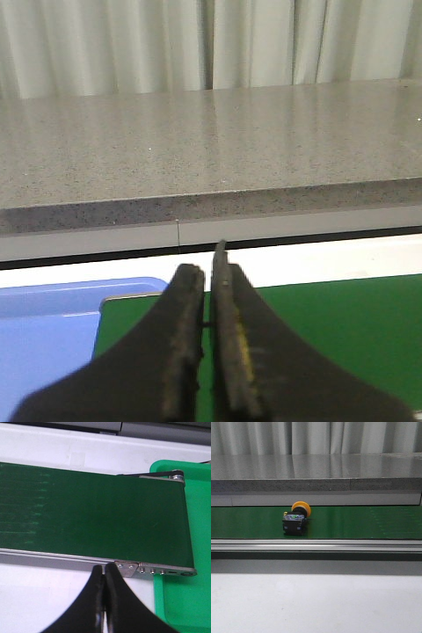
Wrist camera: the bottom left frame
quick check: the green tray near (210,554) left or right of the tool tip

right

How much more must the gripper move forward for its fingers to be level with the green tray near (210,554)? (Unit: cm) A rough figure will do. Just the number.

24

